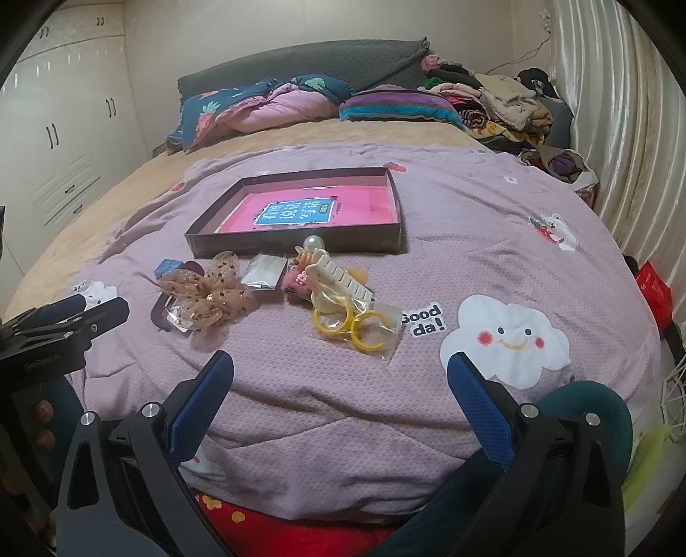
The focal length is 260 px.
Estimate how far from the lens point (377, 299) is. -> 10.7in or so.
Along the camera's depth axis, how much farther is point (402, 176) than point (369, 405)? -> It's 12.3in farther away.
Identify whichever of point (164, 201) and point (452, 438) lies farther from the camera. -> Looks like point (164, 201).
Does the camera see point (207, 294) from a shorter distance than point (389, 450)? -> nope
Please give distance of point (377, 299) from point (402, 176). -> roughly 13.3in
